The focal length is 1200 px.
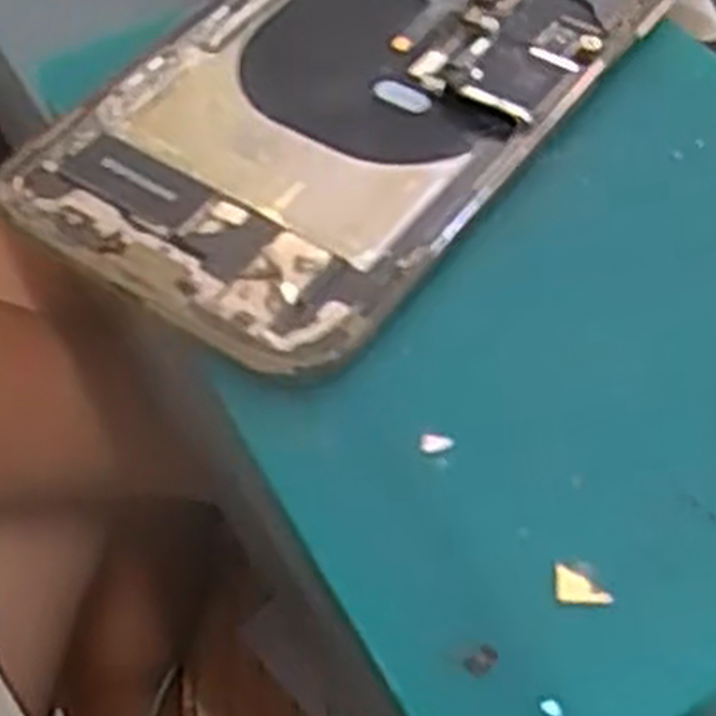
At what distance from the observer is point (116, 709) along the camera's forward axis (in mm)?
703

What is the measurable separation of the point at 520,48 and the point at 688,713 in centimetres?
11.8

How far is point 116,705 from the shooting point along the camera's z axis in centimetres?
70.2

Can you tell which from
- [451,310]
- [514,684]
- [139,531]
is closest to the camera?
[514,684]

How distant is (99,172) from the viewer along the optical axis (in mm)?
197

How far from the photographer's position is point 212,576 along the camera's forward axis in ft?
2.136

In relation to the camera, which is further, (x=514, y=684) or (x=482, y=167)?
(x=482, y=167)

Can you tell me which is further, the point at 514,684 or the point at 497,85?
the point at 497,85

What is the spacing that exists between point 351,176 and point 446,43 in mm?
35

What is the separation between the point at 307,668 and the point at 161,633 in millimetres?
83

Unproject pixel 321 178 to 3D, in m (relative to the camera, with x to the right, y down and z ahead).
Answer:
(-0.006, -0.030, 0.197)

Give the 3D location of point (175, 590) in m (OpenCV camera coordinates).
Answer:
(-0.097, 0.123, 0.651)

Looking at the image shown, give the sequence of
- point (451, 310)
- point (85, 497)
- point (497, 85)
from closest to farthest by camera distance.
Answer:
1. point (451, 310)
2. point (497, 85)
3. point (85, 497)

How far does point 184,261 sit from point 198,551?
46.5cm

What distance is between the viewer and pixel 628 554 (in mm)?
152

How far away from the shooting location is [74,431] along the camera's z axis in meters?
0.439

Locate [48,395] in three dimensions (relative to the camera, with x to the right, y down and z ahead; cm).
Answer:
(-11.0, 1.3, 43.0)

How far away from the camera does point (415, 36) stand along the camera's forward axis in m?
0.219

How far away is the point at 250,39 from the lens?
221 mm

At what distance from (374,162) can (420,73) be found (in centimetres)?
2.3

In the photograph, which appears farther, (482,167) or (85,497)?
(85,497)

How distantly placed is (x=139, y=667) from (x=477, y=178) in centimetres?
54.9

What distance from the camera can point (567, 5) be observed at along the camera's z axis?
8.46 inches
